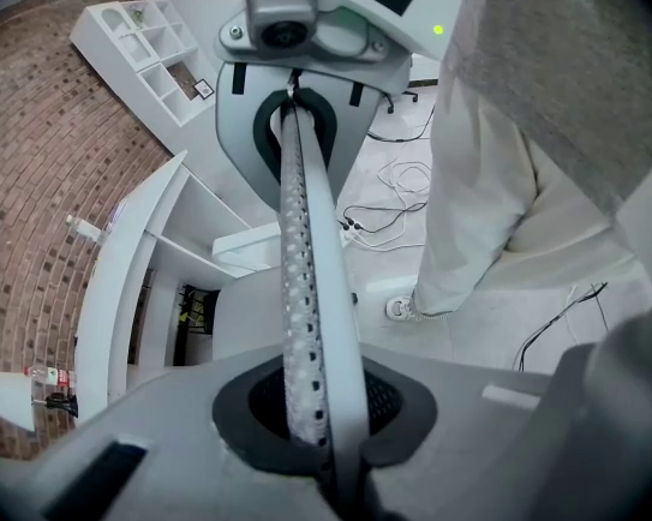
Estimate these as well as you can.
Please identify which of the surface at column 157, row 252 and the surface at column 253, row 219 is nearest the camera.
surface at column 157, row 252
Guess how far the surface at column 316, row 156 is from the lens. Report lengths in meters. Digits only.
0.09
Which of these two is further from the camera: the surface at column 169, row 256, the surface at column 300, row 145?
surface at column 169, row 256
If I'm looking through this camera, how far away is the surface at column 227, row 106 in meters? Digits only.
0.07
What's the depth of the surface at column 294, row 156 in this frame in meters? Digits only.
0.09
distance the surface at column 300, row 145 and the surface at column 157, row 252
Report lengths in meters. Digits only.
0.82
how far the surface at column 169, row 256 from the surface at column 316, row 156
Report lengths in meters. Digits only.
0.83
